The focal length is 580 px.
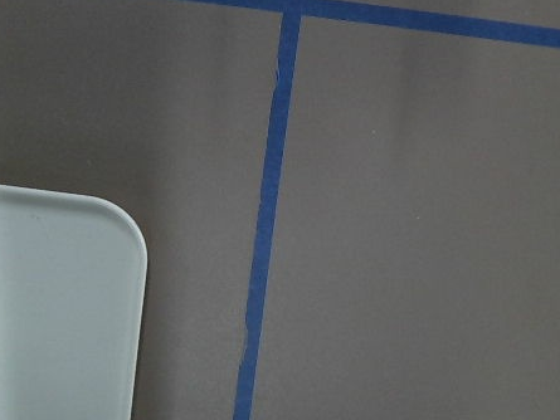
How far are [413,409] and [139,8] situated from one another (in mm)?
283

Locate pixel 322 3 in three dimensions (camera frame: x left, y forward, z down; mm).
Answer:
(-23, 315, -112)

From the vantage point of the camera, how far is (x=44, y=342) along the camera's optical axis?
334 millimetres

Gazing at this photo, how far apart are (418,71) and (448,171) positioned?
5.9cm

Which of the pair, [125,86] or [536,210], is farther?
[536,210]

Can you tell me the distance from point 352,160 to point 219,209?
0.265 feet

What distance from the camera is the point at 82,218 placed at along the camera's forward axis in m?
0.32

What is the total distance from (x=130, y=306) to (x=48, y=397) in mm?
75

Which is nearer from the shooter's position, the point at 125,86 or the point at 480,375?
the point at 125,86

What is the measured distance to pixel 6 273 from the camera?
326mm

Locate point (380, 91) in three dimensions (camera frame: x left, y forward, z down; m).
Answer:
(-0.056, 0.324, -0.066)

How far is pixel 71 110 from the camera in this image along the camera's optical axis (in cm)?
31.7

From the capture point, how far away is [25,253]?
1.064ft

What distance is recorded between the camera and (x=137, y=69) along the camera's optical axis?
316 mm

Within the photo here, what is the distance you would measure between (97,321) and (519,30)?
0.945 feet

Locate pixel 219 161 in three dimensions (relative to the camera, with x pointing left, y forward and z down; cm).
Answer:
(3.4, 32.6, -2.7)

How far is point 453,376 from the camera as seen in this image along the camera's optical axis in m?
0.35

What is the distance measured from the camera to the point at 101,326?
13.15 inches

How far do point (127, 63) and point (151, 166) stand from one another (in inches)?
2.27

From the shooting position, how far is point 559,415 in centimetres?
36.1
